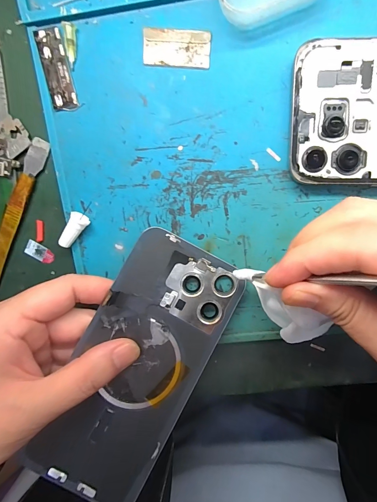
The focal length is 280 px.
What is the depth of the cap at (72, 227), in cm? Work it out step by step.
Endpoints: (82, 213), (66, 248)
Physical size ≈ 2.5 cm
Size in the image = √((82 - 66)² + (248 - 213)²) = 38 px
Depth = focal length · physical size / size in the image = 280 · 2.5 / 38 = 18.4 cm
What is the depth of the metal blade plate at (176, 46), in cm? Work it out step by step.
Endpoints: (142, 46), (210, 50)
Physical size ≈ 3.9 cm
Size in the image = √((210 - 142)² + (50 - 46)²) = 68 px
Depth = focal length · physical size / size in the image = 280 · 3.9 / 68 = 16.1 cm
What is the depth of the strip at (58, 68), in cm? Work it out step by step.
Endpoints: (45, 28), (68, 110)
Physical size ≈ 5.1 cm
Size in the image = √((68 - 45)² + (110 - 28)²) = 85 px
Depth = focal length · physical size / size in the image = 280 · 5.1 / 85 = 16.8 cm
